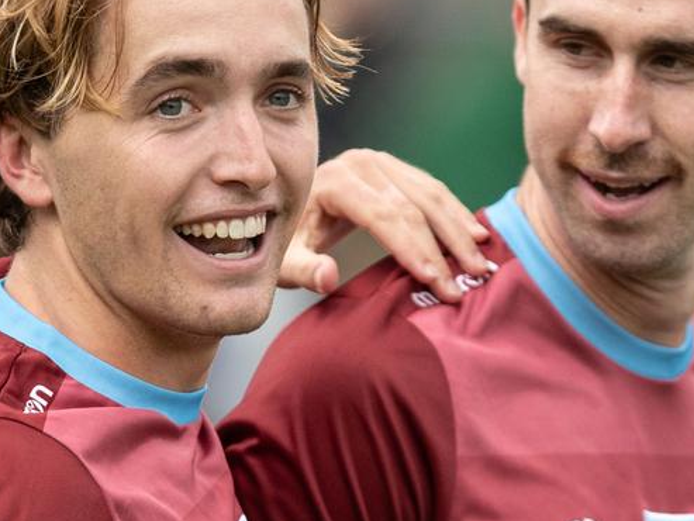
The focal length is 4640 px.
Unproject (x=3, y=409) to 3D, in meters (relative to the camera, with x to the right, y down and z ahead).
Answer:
(-0.40, 0.17, 5.43)

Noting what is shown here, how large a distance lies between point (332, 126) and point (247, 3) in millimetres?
7932

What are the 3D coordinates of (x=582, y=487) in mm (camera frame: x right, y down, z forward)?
(341, 330, 6727)

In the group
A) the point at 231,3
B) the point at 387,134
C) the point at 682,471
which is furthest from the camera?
the point at 387,134

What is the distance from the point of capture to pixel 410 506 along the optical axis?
645 centimetres

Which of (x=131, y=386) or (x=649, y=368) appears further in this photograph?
(x=649, y=368)

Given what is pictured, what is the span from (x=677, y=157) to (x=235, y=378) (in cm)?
611

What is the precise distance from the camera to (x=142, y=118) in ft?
18.7

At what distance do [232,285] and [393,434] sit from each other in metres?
0.71

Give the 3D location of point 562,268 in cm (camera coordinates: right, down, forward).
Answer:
(32, 1, 698)

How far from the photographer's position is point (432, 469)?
256 inches

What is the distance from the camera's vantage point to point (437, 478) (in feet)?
21.3

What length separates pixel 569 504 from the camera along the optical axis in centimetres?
667

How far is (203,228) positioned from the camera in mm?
5817

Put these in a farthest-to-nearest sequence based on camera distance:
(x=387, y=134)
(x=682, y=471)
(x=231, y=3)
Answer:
(x=387, y=134)
(x=682, y=471)
(x=231, y=3)

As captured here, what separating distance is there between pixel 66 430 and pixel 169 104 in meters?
0.48

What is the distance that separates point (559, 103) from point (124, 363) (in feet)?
3.61

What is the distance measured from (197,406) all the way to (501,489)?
0.67 meters

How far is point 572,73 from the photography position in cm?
673

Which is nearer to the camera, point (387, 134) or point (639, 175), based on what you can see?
point (639, 175)

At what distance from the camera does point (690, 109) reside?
672 cm

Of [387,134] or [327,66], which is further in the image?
[387,134]

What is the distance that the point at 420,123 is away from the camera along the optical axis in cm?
1390
